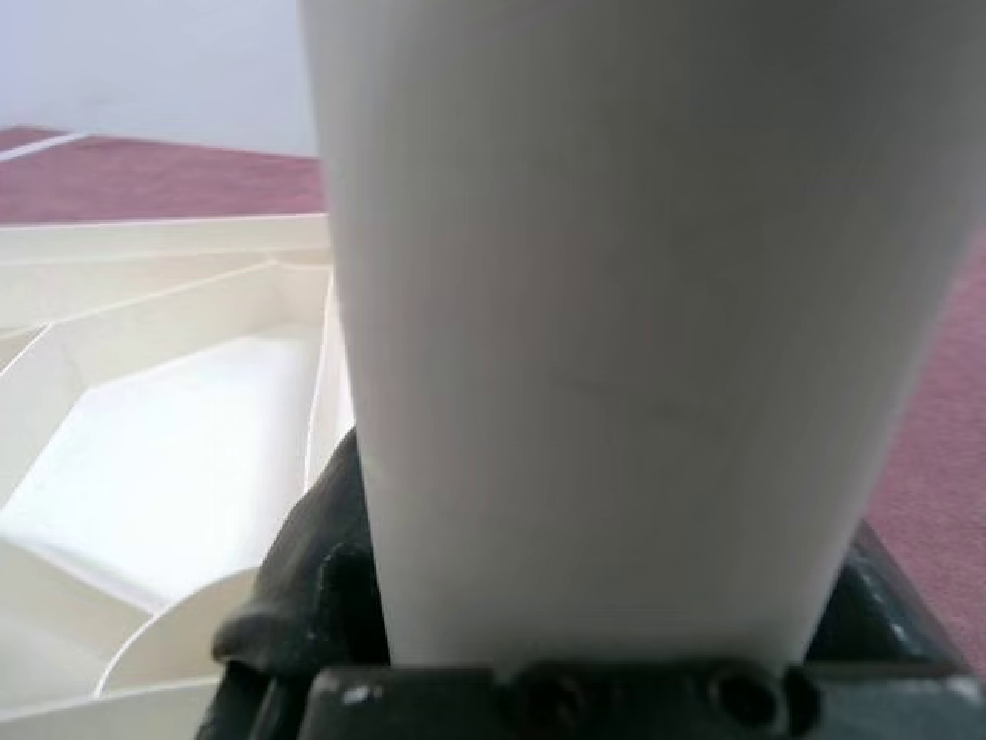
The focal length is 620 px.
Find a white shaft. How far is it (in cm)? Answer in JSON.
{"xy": [617, 309], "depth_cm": 5.2}
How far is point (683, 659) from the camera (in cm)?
6.6
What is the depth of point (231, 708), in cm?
6.2
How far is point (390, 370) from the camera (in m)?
0.063
